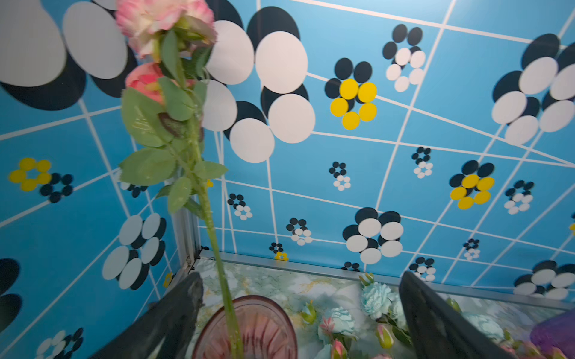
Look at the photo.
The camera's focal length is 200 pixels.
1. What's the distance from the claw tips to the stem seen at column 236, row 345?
0.192 m
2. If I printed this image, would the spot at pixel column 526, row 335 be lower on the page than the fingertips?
yes
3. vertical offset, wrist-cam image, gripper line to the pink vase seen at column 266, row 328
down: 0.174 m
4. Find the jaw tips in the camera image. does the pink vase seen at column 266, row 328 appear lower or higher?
lower
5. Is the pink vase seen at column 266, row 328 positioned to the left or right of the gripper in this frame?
left
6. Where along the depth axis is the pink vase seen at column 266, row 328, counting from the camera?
0.234 m
